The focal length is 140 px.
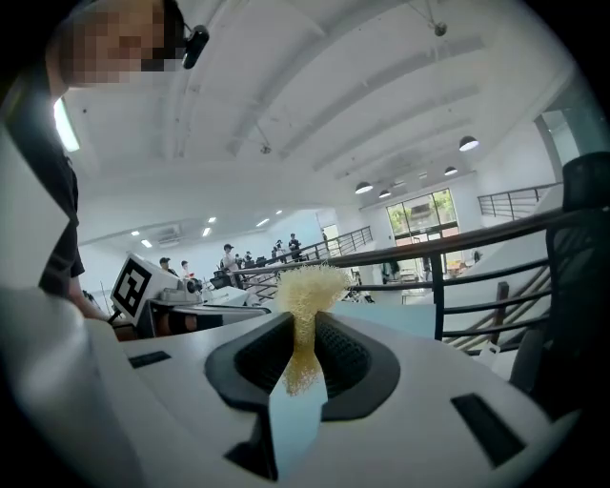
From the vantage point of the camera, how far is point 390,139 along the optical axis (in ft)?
10.841

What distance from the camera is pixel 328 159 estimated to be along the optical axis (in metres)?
4.205

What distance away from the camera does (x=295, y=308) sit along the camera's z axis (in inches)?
3.96

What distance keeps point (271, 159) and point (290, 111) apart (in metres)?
1.528

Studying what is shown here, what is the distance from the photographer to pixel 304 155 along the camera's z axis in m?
3.909

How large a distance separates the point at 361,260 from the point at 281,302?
2.759 ft

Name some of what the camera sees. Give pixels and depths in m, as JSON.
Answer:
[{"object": "yellow scrubber", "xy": [308, 286], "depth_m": 0.103}]

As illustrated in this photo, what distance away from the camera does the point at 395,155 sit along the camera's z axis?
13.182 ft

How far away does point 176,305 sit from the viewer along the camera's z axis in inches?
4.67

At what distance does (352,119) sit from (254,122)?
7.331 feet

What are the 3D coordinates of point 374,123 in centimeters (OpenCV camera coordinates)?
(180.0, -302.7, 280.5)

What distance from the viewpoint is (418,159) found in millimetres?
4022

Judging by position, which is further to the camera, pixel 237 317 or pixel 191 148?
pixel 191 148

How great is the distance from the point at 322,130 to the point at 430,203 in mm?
5465

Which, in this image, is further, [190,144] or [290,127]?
[290,127]

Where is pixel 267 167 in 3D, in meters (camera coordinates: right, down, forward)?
(-0.980, -2.028, 3.562)

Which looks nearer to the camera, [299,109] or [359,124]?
[299,109]

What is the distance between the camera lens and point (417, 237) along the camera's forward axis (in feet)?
18.252
